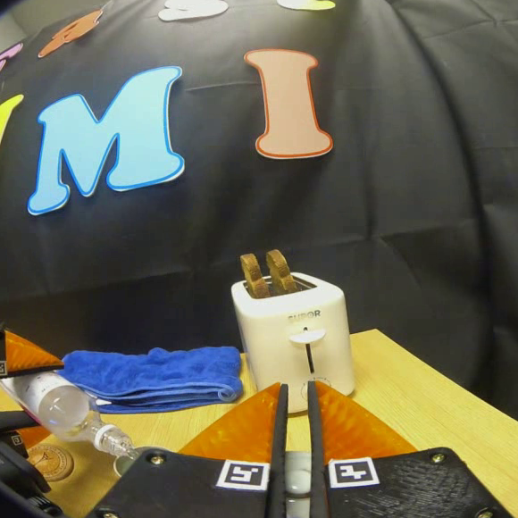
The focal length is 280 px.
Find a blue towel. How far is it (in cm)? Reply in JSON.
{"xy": [163, 380], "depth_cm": 35.0}
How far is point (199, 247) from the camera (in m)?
0.482
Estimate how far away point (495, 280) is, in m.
0.416
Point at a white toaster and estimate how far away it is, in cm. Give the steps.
Location: (290, 324)
Endpoints: (243, 351), (349, 333)
Apparent span = sqrt((349 - 243)**2 + (351 - 333)**2) = 108 px
True span ~ 11.8 cm
Distance = focal length * true span / apparent span = 280 * 11.8 / 108 = 30.6 cm
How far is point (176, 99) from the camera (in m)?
0.438
